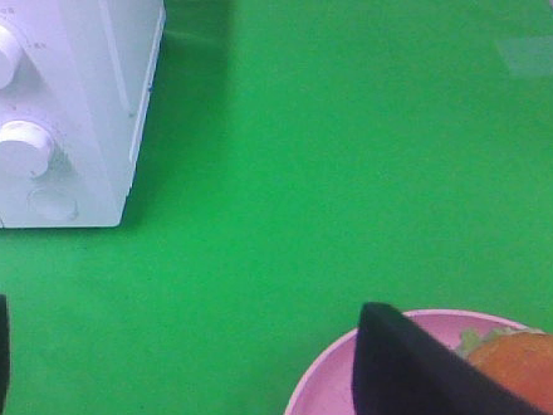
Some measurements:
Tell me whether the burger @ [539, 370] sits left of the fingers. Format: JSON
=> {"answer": false}
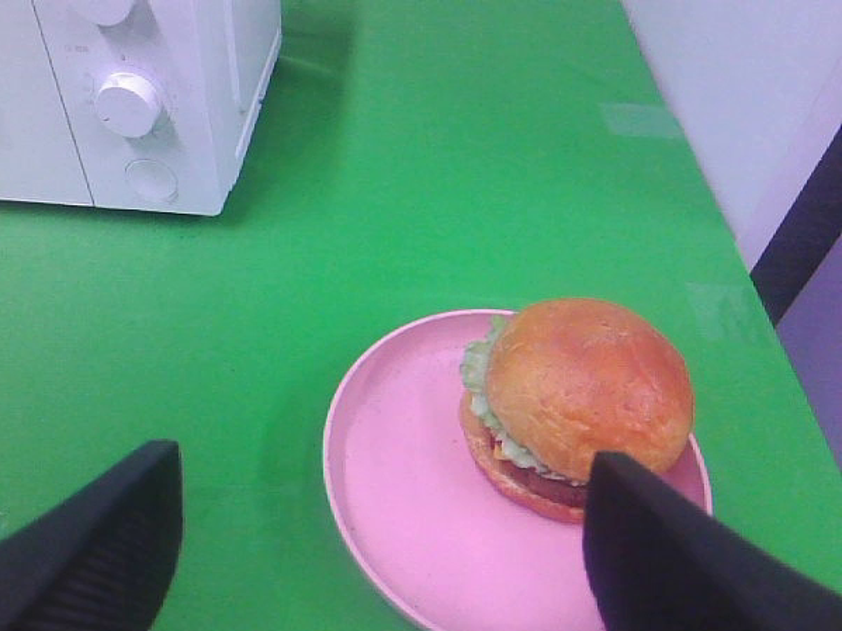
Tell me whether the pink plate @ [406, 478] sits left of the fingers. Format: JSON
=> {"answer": false}
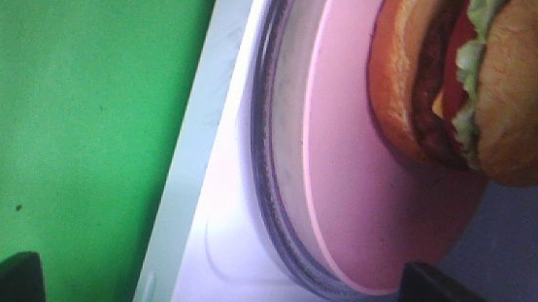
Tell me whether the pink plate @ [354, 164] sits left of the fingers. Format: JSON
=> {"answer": false}
